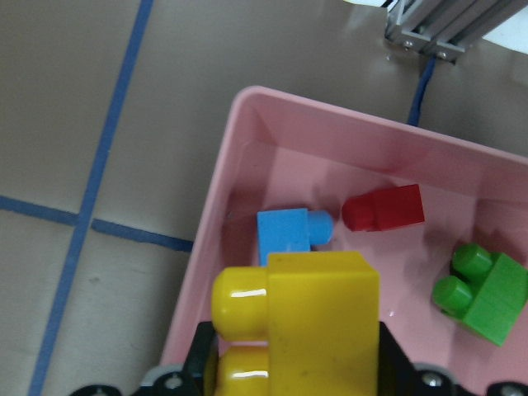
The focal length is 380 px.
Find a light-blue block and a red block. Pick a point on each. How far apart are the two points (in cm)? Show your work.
Light-blue block: pixel (289, 230), depth ≈ 28.6 cm
Red block: pixel (389, 208), depth ≈ 29.7 cm
Offset across the image ≈ 8.0 cm
Depth offset = 29.7 - 28.6 = 1.1 cm
Distance = √(offset across the image² + depth offset²) = √(8.0² + 1.1²) = 8.1 cm
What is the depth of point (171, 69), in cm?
32.1
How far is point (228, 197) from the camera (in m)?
0.314
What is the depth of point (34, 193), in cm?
30.8
